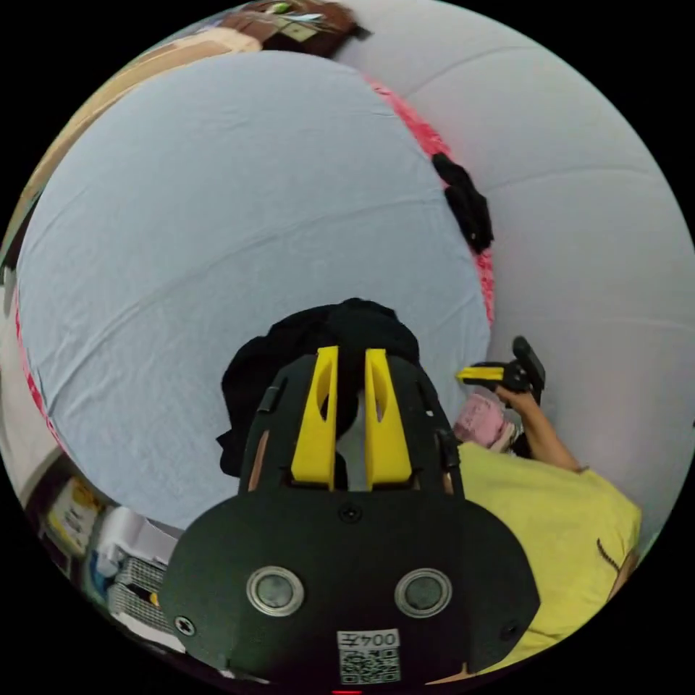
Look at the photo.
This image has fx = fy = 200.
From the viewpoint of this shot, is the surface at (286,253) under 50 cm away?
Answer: yep
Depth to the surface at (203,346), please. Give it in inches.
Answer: ~10 in
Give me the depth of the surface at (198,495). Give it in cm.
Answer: ~25 cm
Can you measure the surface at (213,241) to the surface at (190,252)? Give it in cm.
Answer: ~4 cm
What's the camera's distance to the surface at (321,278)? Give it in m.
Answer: ~0.35 m
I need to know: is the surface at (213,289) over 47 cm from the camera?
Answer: nope
